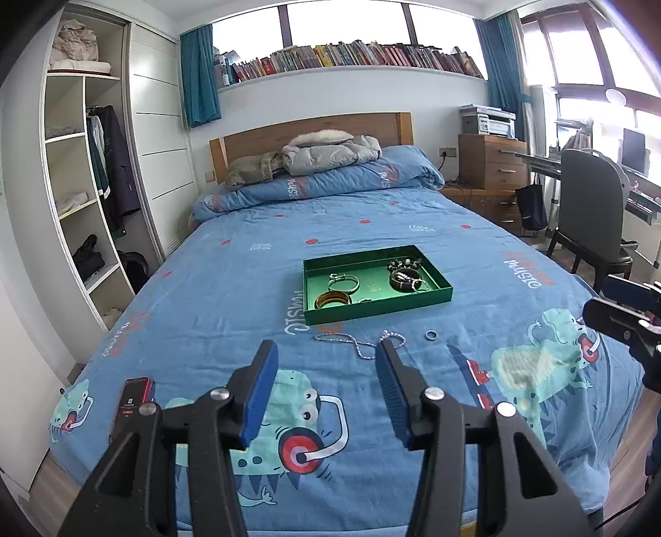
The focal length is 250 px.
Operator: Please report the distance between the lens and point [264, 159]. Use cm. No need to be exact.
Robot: 140 centimetres.
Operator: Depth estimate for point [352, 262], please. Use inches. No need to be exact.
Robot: 26 inches.
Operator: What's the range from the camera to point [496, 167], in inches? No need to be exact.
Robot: 58 inches.
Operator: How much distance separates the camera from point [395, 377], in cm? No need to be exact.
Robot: 9 centimetres.
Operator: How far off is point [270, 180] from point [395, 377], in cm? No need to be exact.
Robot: 149 centimetres.
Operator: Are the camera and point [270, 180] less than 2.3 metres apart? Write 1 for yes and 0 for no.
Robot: 1
